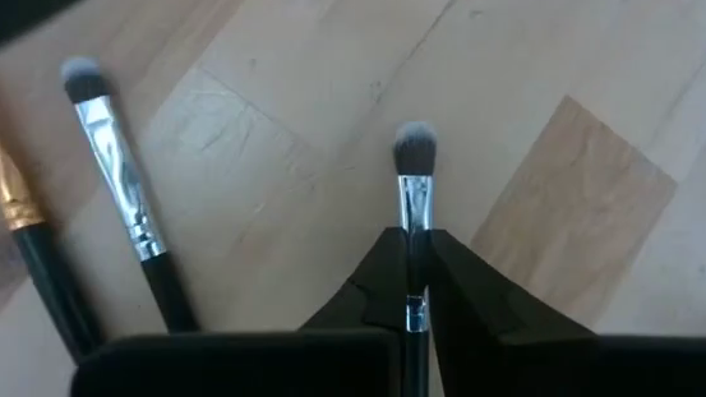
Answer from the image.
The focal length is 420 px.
the thin paintbrush at <72, 315> z distance from camera (cm) = 9.1
the silver ferrule at <97, 116> len (cm) = 3.8
the silver ferrule at <97, 116> z-depth (cm) = 9.3
